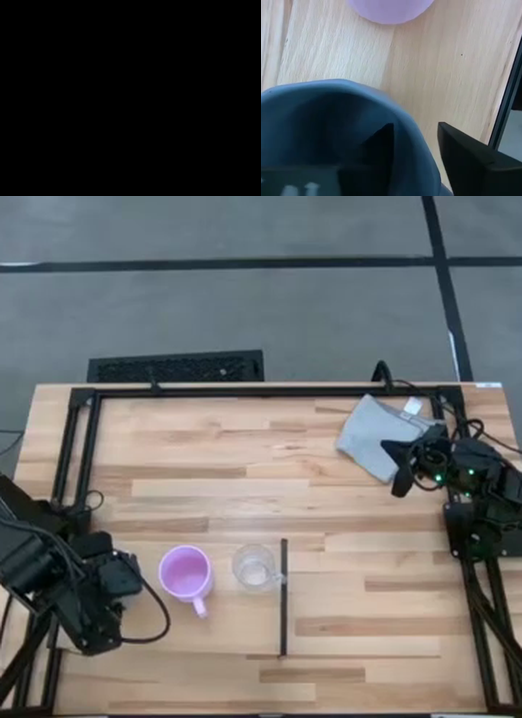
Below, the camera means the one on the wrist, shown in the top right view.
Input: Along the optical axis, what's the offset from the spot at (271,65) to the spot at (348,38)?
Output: -14.6cm
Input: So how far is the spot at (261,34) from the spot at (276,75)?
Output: 6.9cm
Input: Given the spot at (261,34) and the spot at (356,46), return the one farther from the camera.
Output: the spot at (261,34)
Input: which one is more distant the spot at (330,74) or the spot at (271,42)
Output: the spot at (271,42)
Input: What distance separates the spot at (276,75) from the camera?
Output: 30.3cm
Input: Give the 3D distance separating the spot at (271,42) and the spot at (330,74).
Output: 21.2cm
